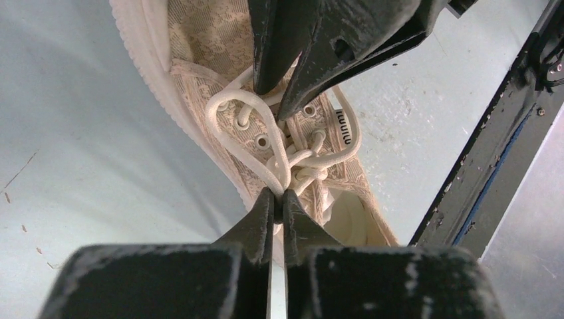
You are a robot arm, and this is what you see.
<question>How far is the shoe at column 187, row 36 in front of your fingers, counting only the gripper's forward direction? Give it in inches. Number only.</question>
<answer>2.4</answer>
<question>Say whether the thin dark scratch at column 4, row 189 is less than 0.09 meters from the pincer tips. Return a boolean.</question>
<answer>false</answer>
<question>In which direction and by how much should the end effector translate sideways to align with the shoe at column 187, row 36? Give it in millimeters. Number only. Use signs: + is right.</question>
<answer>-47</answer>
